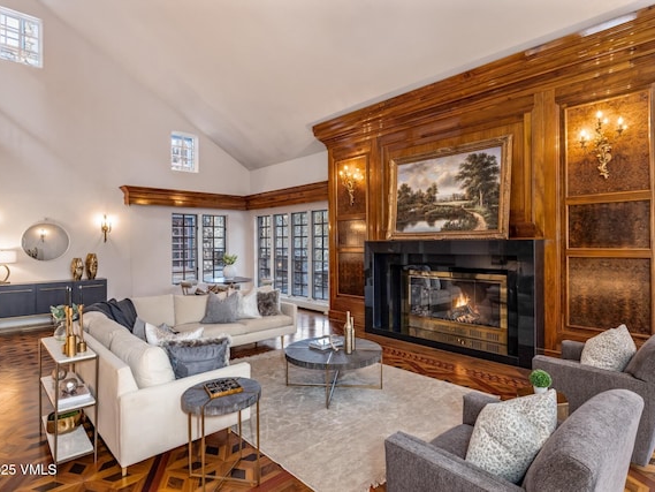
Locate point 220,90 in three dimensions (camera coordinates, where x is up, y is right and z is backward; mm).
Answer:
(3028, -2078, -7593)

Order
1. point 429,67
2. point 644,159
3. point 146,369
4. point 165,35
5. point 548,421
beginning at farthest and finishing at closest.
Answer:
point 165,35 > point 429,67 > point 644,159 > point 146,369 > point 548,421

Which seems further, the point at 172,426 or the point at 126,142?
the point at 126,142

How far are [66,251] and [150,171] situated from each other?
2.38 metres

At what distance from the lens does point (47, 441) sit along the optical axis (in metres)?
3.03

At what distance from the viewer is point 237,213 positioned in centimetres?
1036

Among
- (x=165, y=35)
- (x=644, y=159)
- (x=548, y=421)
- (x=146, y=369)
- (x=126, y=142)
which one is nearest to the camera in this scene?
(x=548, y=421)

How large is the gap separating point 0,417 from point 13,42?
23.4 feet

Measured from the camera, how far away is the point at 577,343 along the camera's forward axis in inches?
128

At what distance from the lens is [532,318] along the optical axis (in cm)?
440

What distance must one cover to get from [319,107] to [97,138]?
479 cm

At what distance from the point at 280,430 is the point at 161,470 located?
2.94ft

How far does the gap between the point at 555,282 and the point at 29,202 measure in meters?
8.88

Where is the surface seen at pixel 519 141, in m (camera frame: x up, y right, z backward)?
(1.29, 2.37, -4.65)

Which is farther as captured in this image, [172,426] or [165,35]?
[165,35]

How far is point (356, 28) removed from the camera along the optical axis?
5024mm

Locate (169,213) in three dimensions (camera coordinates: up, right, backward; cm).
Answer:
(76, -369, -919)

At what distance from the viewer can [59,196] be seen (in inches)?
306

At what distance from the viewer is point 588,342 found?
2930mm

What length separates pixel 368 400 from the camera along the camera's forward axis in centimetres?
371

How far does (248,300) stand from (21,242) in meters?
4.95

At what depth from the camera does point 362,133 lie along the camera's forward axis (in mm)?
6517

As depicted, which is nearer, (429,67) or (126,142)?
(429,67)
